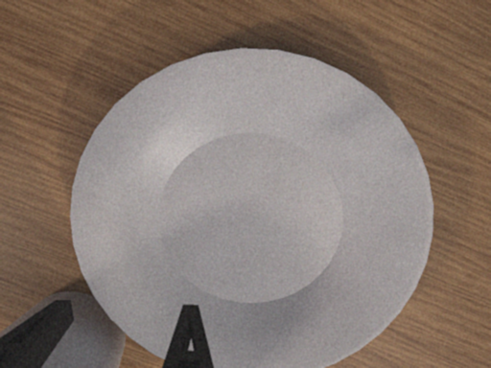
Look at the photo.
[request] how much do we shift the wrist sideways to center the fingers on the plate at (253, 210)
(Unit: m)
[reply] 0.036 m right
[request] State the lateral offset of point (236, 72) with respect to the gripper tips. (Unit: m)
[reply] 0.028 m right
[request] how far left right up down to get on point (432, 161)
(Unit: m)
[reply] 0.124 m right, 0.024 m up
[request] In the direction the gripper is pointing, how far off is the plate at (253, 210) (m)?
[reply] 0.081 m
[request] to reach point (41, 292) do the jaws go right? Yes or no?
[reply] No
